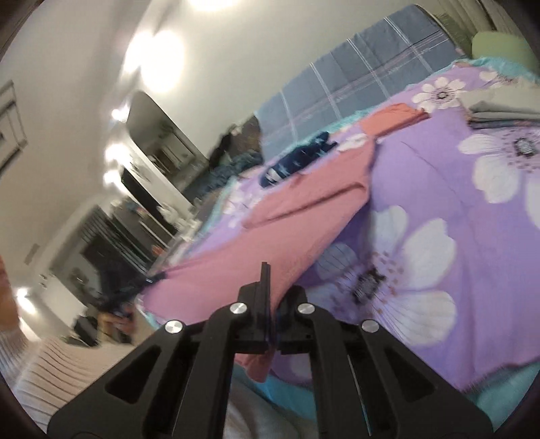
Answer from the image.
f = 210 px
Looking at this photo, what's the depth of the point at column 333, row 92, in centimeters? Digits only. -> 102.1
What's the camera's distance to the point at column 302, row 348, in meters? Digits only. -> 0.071
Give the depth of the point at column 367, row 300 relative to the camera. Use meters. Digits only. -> 0.219
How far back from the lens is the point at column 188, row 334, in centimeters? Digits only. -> 6.8
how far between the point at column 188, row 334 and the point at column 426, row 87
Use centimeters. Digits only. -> 91.5
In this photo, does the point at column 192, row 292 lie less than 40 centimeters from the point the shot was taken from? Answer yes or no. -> Yes.
